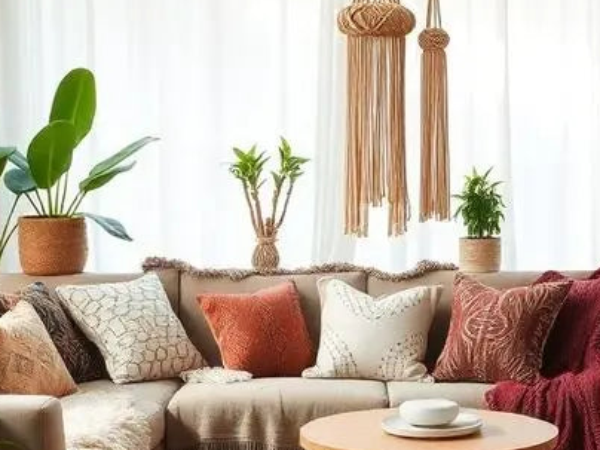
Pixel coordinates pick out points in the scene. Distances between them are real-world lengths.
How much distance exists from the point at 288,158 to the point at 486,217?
0.81 m

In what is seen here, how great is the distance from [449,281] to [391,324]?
0.41 meters

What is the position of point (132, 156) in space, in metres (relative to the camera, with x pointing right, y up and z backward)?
(-0.69, 0.28, -5.35)

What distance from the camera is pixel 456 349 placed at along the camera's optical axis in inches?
179

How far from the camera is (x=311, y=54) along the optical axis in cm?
530

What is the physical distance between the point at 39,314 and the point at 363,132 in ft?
5.03

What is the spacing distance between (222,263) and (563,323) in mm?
1463

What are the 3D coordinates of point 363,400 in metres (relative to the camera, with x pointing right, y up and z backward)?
(0.21, -0.59, -4.27)

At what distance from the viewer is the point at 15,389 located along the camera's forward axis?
13.3 ft

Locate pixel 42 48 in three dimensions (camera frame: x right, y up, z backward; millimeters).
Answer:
(-1055, 723, -5350)

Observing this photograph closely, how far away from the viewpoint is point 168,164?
532 cm

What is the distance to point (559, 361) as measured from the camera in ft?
15.2

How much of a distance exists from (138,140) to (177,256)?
1.64 ft

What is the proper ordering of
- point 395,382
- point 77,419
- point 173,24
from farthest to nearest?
point 173,24, point 395,382, point 77,419

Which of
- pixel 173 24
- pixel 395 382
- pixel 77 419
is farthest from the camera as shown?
pixel 173 24

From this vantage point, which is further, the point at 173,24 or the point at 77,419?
the point at 173,24

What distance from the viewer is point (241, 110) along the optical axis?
533 centimetres

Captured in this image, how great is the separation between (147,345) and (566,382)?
1.48 meters

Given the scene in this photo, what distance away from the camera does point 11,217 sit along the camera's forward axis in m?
5.19

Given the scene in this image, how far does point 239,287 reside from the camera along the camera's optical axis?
16.2 feet

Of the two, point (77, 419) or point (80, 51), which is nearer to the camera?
point (77, 419)

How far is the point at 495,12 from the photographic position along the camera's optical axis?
17.2 ft

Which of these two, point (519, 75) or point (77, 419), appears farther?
point (519, 75)
